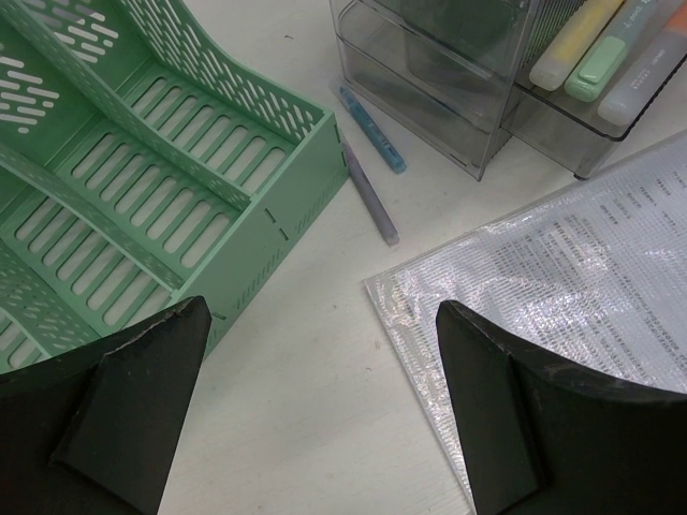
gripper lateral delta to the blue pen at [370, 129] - 3.5 cm to the right
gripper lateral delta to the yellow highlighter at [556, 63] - 15.9 cm to the right
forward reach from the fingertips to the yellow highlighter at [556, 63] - 21.2 cm
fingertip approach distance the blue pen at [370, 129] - 24.8 cm
